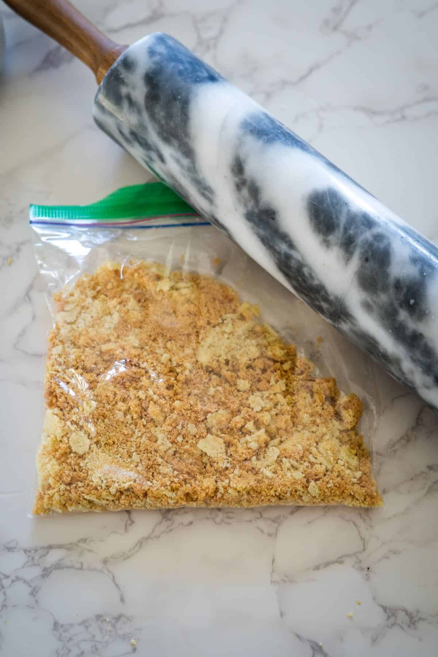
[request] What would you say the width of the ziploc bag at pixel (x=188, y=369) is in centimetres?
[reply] Looks like 14.8 centimeters.
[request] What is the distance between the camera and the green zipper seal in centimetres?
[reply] That's 47.6 centimeters.
